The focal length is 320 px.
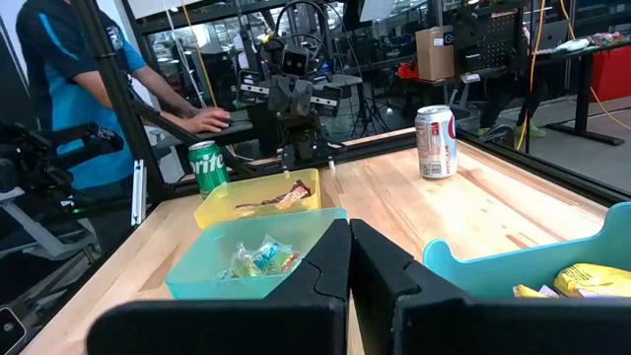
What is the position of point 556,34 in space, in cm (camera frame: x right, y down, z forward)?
(185.3, -113.3, 249.3)

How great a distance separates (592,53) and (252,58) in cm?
246.6

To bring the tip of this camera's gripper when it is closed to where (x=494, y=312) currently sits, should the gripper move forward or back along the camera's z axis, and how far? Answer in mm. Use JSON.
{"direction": "back", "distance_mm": 75}

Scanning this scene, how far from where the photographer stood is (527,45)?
2.186m

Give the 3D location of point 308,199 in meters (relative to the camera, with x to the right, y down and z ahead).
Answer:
(-0.019, 0.031, 0.455)

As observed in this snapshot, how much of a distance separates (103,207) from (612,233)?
0.913 meters

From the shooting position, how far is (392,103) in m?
3.694

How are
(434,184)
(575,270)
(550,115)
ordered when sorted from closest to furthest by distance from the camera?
(575,270) < (434,184) < (550,115)

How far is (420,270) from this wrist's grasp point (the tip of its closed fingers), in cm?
4.2

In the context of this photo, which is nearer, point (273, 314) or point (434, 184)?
point (273, 314)

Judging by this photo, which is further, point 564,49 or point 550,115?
point 550,115

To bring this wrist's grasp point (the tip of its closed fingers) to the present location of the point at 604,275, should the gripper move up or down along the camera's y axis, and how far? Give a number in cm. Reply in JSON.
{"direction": "down", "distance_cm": 6.0}

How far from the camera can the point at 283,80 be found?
0.565 m

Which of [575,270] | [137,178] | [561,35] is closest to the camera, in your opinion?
[575,270]

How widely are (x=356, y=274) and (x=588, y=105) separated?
3.597m

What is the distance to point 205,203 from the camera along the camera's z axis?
519mm

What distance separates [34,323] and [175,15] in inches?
144.36

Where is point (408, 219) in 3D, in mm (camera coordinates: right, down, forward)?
(128, 62, 471)

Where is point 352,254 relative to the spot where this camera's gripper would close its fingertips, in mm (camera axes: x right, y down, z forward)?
(-2, 2, -25)

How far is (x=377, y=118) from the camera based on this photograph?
3.697 meters

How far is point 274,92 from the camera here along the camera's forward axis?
0.542 m

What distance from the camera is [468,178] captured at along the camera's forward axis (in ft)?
1.821

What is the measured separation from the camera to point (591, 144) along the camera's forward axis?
2566 millimetres

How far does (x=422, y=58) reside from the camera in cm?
241.7

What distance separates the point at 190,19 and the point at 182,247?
11.477 ft

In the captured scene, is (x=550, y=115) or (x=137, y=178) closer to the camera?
(x=137, y=178)

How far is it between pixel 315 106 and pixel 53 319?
1.639ft
